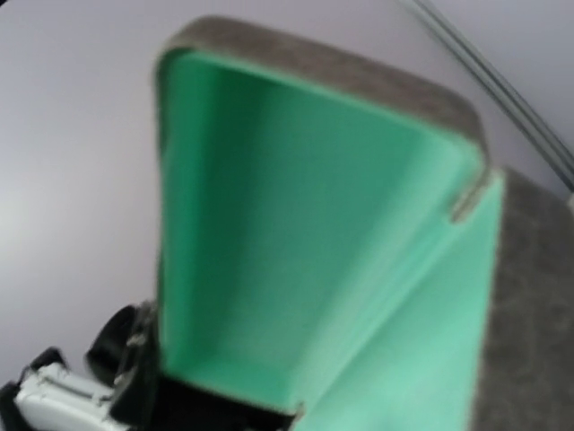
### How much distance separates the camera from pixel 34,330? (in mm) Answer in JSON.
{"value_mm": 636}

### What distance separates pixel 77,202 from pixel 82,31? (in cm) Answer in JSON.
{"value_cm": 28.9}

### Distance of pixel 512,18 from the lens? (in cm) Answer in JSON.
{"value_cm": 63.4}

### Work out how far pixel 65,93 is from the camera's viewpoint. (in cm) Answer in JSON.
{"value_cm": 68.3}

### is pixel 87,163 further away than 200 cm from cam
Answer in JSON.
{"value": false}

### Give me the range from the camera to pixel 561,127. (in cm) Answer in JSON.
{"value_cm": 71.8}

